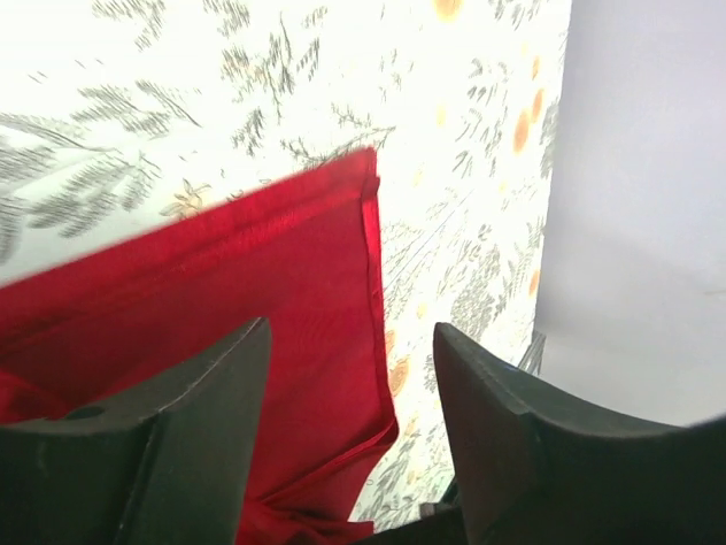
In this photo, of the point at [537, 371] and the point at [700, 293], the one closer to the camera is the point at [700, 293].
Relative to the camera, the point at [435, 465] sits at a depth of 0.440 m.
The 3D distance between the point at [537, 371] and the point at [435, 465] comes to 0.372 m.
